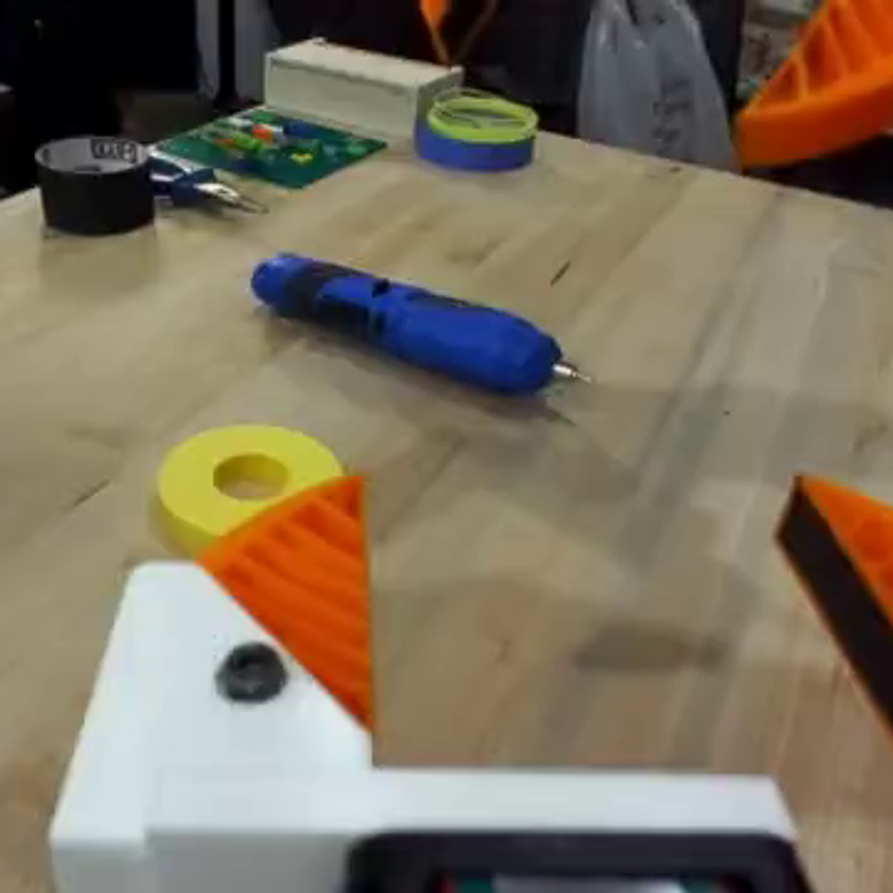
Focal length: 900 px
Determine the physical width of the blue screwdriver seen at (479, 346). 41 mm
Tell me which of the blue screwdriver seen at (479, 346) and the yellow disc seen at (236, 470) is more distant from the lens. the blue screwdriver
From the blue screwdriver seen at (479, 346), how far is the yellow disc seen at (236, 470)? 162 mm
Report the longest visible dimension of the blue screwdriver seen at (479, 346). 218 mm
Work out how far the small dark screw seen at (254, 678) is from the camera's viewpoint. 126 mm
